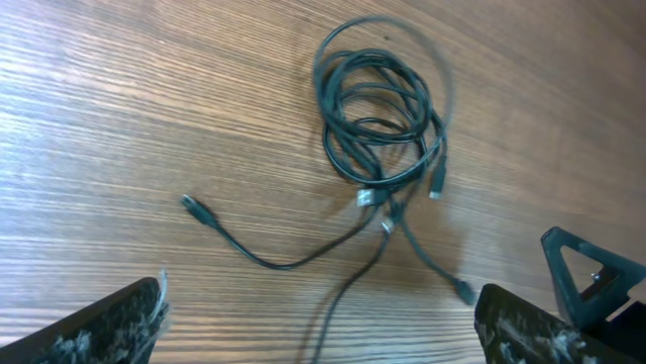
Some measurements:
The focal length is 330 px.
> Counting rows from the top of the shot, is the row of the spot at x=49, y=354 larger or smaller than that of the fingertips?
larger
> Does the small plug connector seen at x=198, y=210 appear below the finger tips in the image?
no
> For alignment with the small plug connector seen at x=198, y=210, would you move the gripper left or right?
left
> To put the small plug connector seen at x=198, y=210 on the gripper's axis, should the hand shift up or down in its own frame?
down
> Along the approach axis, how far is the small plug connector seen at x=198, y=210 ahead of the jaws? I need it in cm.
about 11.5 centimetres
